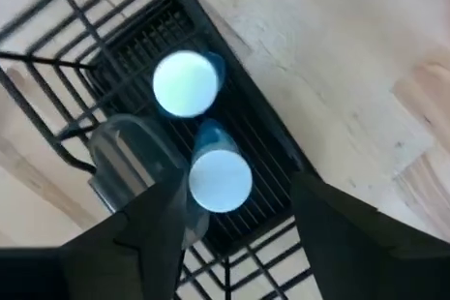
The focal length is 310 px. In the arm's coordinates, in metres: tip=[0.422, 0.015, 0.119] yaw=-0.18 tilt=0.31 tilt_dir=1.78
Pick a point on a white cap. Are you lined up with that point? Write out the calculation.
White cap: at (220, 175)
Going straight down, the gripper lands at: (239, 182)
Offset right in the image ≈ -0.008 m
Offset up in the image ≈ 0.003 m
Image right, in the arm's axes = (cos(yaw), sin(yaw)) = (cos(-0.18), sin(-0.18)) = (0.984, -0.179)
Image up, in the arm's axes = (-sin(yaw), cos(yaw)) = (0.179, 0.984)
Move = offset right × image right + offset up × image up = -0.008 × (0.984, -0.179) + 0.003 × (0.179, 0.984) = (-0.007, 0.004) m
New position = tip + move = (0.422, 0.015) + (-0.007, 0.004) = (0.415, 0.019) m
Distance to move = √((-0.007)² + 0.004²) = 0.008 m
Lined up (within 0.02 m)? 0.008 < 0.02, so yes
